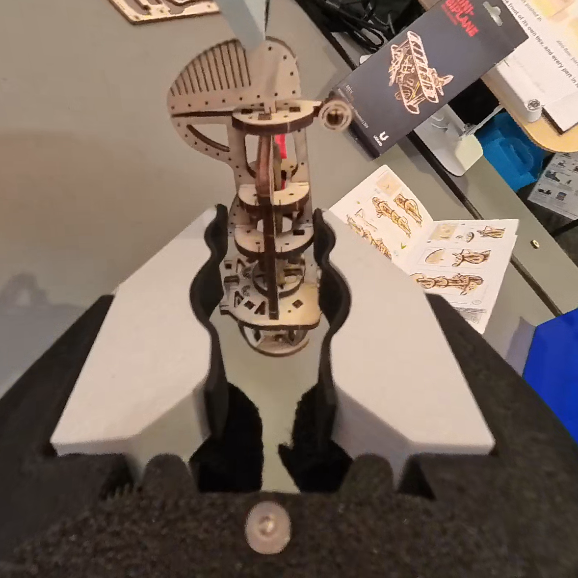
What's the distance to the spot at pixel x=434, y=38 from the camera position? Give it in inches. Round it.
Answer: About 16in
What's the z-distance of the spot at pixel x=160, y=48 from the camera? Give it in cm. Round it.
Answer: About 34cm
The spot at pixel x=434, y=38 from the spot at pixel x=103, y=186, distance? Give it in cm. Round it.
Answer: About 39cm
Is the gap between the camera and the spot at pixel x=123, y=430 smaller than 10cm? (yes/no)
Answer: Yes
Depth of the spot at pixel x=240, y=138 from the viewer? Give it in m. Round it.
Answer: About 0.11m
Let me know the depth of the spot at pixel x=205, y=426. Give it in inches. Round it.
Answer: About 3in
